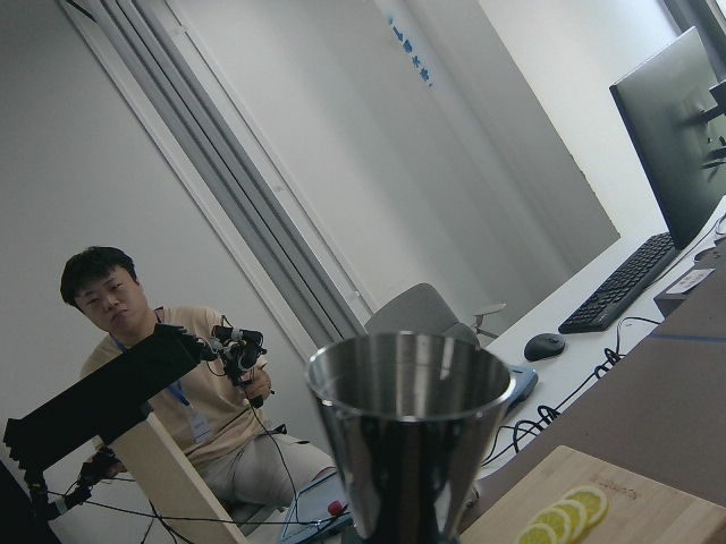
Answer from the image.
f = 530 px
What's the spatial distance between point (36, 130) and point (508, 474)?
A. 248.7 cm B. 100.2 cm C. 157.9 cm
A.
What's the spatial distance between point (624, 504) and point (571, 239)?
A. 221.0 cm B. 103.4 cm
A.
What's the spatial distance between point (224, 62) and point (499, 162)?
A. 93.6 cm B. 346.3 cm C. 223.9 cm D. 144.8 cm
D.
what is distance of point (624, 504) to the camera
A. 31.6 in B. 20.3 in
B.
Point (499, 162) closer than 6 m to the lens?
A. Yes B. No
A.
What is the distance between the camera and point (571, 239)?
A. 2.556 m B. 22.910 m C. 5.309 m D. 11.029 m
A.
